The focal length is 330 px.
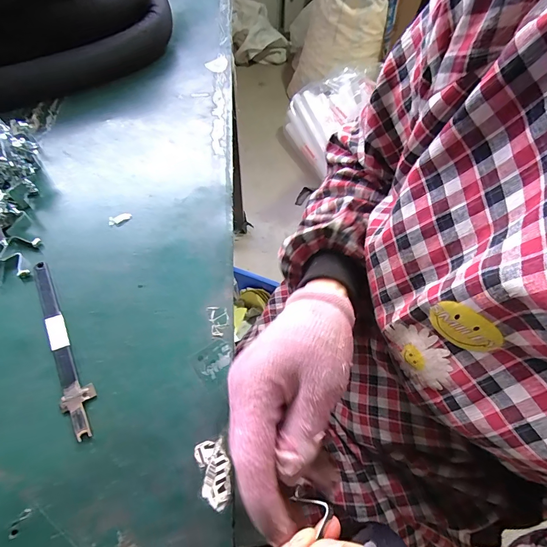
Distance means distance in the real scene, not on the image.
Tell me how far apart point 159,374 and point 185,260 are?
11.5 centimetres

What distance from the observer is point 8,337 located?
11.24 inches

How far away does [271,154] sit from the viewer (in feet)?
5.139

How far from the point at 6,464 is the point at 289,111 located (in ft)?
5.018

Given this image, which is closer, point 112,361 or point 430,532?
point 112,361

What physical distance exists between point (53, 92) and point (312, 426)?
0.561 metres

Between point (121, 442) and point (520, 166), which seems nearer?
point (520, 166)

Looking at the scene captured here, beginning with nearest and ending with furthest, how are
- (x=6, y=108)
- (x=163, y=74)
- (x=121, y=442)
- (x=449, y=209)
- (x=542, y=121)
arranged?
(x=542, y=121), (x=449, y=209), (x=121, y=442), (x=6, y=108), (x=163, y=74)

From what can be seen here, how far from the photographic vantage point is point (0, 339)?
0.934ft

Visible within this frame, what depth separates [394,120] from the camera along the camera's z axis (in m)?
0.285

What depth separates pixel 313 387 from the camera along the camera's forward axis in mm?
199

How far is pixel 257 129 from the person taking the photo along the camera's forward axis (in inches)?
82.89

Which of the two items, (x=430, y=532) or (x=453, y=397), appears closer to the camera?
(x=453, y=397)

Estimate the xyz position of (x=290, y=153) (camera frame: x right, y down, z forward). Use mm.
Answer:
(81, -567, 1561)

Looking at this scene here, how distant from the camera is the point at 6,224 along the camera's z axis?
343 millimetres

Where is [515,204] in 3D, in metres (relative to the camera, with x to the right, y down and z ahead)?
(0.126, -0.036, 0.172)

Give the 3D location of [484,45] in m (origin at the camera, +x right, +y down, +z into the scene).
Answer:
(0.114, -0.124, 0.180)

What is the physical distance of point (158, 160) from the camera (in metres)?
0.415

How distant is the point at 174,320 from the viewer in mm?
297

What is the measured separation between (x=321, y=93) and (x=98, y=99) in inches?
44.73

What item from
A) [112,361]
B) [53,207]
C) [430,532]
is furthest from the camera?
[53,207]

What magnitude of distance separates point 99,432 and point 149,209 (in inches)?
8.93

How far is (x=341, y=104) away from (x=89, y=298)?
135.0cm
